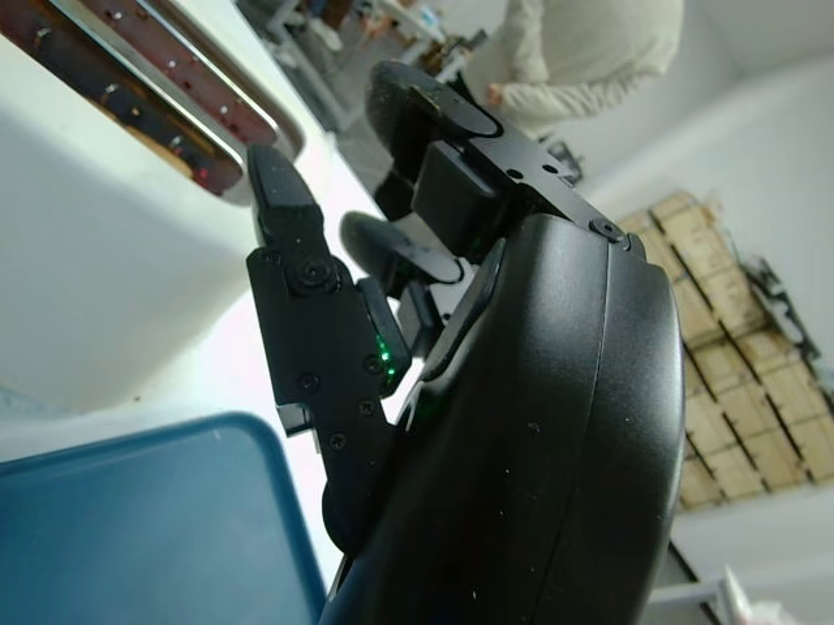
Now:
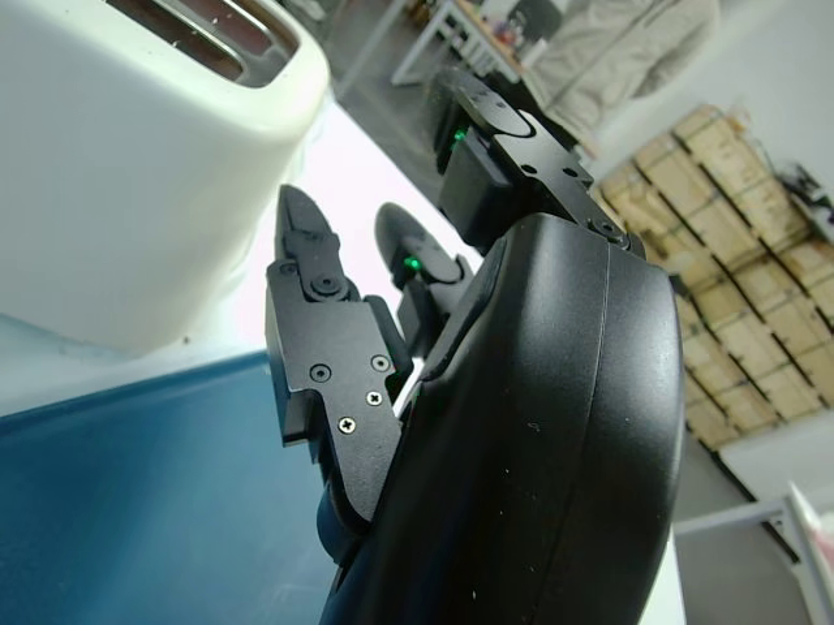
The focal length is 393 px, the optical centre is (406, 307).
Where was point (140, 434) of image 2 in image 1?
[70, 504]
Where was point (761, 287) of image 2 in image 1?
[717, 367]
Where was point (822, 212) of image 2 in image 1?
[780, 306]
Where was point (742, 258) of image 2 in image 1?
[701, 338]
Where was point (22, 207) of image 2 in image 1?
out of view
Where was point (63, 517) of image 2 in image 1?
out of view
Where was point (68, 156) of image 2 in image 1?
[42, 249]
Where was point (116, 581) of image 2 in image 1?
out of view
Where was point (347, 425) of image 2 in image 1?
moved
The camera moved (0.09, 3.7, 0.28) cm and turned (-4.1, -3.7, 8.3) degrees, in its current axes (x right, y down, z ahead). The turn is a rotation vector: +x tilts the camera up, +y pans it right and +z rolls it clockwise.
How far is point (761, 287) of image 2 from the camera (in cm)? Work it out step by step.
Same point in image 1: (717, 367)
Lens distortion: small
Corrected for the turn = (717, 367) rotated by (4.1, 3.7, -8.3) degrees = (763, 292)
Parallax in y = 292 - 287 = 5 px, too small to triangulate
Estimated depth ~ 249.4 cm
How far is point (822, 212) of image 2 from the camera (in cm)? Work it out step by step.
Same point in image 1: (780, 306)
Lens distortion: too large to triangulate
Estimated depth ~ 225.5 cm
